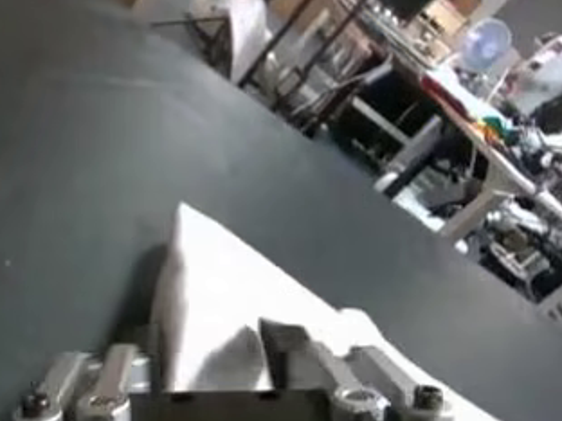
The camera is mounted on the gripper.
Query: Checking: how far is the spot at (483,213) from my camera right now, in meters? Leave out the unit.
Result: 1.895
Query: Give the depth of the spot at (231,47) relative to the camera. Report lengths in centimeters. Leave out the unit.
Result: 314.8
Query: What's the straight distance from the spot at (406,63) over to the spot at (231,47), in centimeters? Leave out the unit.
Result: 122.2
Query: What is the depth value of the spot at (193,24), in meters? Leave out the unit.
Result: 3.662
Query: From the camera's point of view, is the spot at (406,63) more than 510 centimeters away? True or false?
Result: false
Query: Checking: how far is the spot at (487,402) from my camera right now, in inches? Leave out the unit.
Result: 17.5
